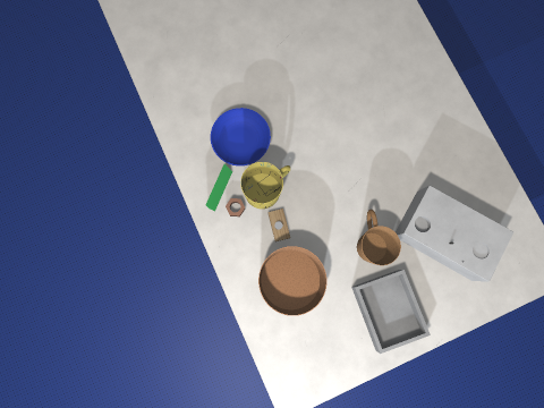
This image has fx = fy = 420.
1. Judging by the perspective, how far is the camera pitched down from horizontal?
81 deg
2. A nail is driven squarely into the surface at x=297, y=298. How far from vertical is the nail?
0 deg
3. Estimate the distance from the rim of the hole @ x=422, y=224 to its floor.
0.016m
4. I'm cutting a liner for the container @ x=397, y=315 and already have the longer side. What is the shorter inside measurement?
0.099m
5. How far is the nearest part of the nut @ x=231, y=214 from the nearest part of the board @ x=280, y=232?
0.052m
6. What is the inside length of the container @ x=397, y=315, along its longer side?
0.129m
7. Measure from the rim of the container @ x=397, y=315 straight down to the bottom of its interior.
0.030m
